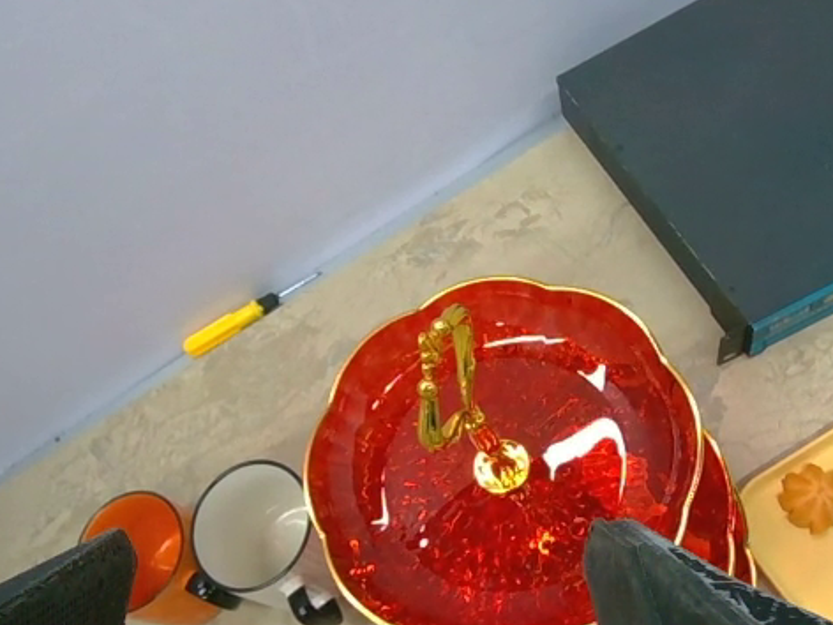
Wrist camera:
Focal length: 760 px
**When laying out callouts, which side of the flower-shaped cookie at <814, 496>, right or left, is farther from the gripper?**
right

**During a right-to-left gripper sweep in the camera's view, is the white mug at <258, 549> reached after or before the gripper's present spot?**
after

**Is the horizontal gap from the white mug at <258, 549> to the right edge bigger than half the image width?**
yes

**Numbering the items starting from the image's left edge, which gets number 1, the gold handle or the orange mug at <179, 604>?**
the orange mug

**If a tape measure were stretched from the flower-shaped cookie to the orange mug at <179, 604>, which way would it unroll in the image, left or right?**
left

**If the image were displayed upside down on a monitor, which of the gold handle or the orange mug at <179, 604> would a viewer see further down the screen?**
the gold handle

